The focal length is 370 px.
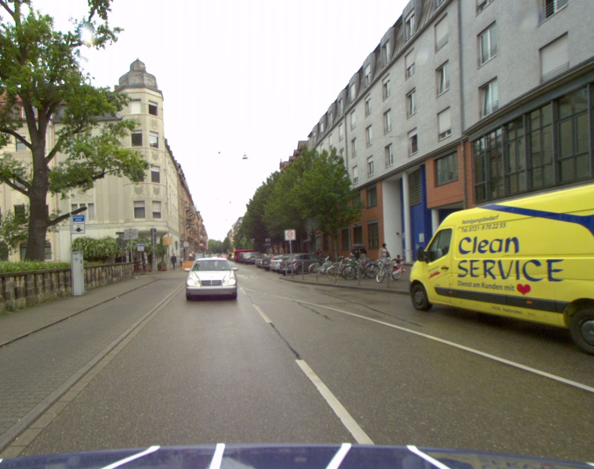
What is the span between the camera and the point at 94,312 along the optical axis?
10.1 metres

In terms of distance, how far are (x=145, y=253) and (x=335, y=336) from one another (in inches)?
1261

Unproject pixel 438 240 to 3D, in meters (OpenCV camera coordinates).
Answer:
(3.17, 0.17, 9.66)

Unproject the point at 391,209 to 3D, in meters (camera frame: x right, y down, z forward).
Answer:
(7.51, -1.99, 33.93)

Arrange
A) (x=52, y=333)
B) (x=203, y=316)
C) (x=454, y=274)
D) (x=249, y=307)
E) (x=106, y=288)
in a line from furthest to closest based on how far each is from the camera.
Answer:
(x=106, y=288) → (x=249, y=307) → (x=203, y=316) → (x=454, y=274) → (x=52, y=333)

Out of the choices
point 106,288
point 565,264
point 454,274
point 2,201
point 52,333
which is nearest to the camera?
point 565,264

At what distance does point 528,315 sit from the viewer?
7.00 meters

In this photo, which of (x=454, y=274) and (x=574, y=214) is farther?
(x=454, y=274)

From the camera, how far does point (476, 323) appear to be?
9317 mm

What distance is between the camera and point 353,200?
133ft

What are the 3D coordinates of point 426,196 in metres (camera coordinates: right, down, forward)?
(8.48, -2.54, 28.29)

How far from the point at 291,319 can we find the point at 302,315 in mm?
685

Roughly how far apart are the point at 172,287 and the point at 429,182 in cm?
1830

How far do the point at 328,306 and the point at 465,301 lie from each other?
13.6 feet

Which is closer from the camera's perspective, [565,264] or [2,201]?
[565,264]

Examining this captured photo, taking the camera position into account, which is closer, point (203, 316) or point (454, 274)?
point (454, 274)

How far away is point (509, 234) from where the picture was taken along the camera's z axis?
7567mm

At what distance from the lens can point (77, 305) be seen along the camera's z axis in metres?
11.1

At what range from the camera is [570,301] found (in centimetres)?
630

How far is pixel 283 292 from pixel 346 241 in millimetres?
27709

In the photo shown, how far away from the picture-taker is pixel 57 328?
25.4 ft

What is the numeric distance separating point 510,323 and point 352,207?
26401mm

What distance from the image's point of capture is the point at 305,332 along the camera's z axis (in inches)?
309
